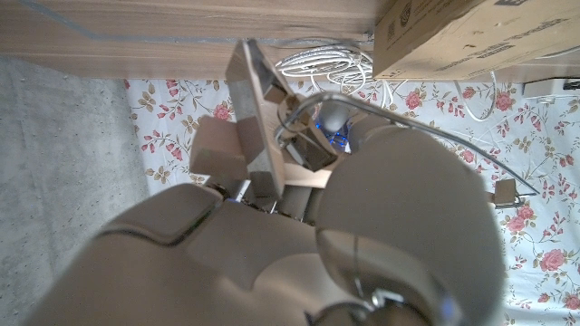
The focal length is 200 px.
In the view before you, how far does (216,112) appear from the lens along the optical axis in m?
0.61

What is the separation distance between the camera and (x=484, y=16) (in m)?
0.14

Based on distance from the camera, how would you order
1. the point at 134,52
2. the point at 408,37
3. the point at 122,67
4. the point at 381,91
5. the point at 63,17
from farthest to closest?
the point at 381,91, the point at 122,67, the point at 134,52, the point at 63,17, the point at 408,37

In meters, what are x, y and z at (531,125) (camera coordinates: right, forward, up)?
(0.792, 0.672, 0.138)

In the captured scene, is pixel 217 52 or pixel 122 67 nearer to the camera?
pixel 217 52

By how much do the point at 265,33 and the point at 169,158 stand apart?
0.49 m

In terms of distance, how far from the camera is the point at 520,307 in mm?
738

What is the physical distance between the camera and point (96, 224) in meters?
0.56

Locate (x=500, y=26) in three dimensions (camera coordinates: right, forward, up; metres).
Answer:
(0.158, 0.154, 0.101)

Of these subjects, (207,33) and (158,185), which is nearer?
(207,33)

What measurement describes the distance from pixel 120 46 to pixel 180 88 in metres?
0.25

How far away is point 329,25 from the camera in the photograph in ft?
0.92

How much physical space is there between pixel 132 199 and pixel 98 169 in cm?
14.4

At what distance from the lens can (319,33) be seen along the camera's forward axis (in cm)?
30.2

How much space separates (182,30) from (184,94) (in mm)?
343

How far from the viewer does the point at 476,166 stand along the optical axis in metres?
0.66

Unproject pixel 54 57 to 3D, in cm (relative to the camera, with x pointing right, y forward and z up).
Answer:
(-45.5, 38.3, 19.8)

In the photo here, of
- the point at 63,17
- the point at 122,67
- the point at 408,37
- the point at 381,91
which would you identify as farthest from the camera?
the point at 381,91

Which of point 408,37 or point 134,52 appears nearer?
point 408,37

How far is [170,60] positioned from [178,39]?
0.12 m

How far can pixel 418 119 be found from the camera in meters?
0.64

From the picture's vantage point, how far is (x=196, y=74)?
0.51m

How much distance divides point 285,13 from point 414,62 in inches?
6.42
